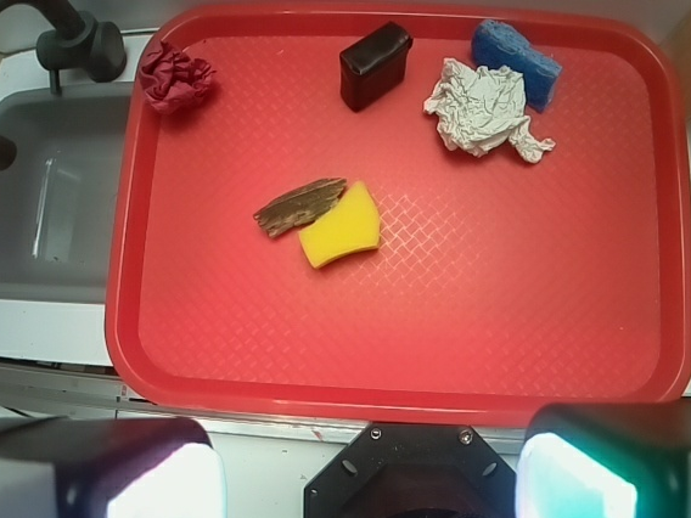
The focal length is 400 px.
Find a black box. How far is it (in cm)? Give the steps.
Pixel: (375, 65)
Opposite edges: (341, 87), (412, 40)
Size in pixels = √((412 − 341)² + (87 − 40)²) = 85 px
Actual size ≈ 5.7 cm
Depth = focal length × actual size ÷ size in pixels = 400 × 5.7 ÷ 85 = 26.8 cm
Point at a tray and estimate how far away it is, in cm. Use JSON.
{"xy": [499, 317], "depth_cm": 28.3}
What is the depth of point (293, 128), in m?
0.299
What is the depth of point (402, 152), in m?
0.296
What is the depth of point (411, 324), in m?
0.284
